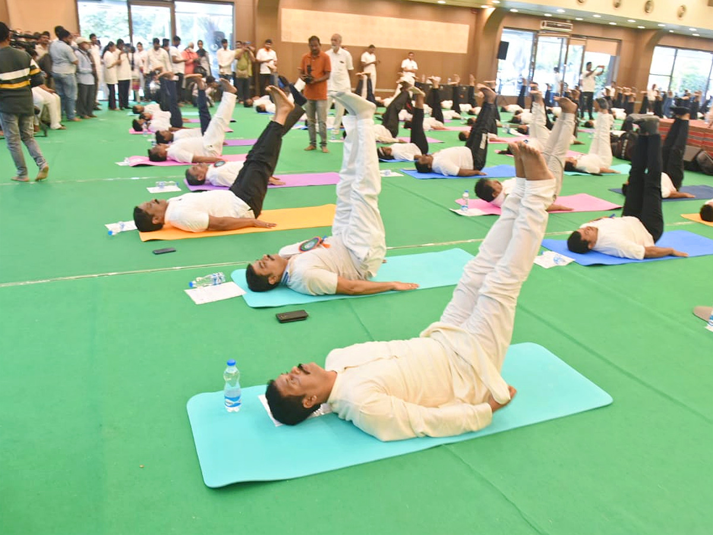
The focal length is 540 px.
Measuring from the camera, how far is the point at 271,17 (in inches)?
637

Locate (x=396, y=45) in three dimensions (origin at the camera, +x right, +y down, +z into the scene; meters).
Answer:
(1.38, -7.61, 18.59)

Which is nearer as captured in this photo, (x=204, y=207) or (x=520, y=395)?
(x=520, y=395)

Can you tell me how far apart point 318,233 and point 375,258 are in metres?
1.43

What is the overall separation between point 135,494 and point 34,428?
0.68 meters

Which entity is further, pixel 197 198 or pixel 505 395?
pixel 197 198

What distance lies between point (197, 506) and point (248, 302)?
178cm

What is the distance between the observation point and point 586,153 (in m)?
10.5

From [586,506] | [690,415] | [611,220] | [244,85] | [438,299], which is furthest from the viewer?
[244,85]

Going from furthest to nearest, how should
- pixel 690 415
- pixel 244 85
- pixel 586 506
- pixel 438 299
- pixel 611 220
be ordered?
1. pixel 244 85
2. pixel 611 220
3. pixel 438 299
4. pixel 690 415
5. pixel 586 506

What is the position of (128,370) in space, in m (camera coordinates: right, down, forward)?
(-1.20, 0.54, 2.86)

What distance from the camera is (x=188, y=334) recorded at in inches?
128

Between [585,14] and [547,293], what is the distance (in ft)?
61.2

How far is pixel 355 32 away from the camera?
17.8m

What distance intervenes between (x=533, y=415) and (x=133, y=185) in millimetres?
5650

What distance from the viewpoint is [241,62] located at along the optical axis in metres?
15.0

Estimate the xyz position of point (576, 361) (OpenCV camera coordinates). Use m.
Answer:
(1.27, 0.54, 3.12)

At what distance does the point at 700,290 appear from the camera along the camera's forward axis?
13.8ft

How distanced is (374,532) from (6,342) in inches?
93.5

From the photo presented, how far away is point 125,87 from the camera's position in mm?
13500

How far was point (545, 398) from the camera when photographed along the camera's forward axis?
2717 mm

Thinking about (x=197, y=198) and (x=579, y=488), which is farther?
(x=197, y=198)

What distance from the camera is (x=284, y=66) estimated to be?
1700 centimetres
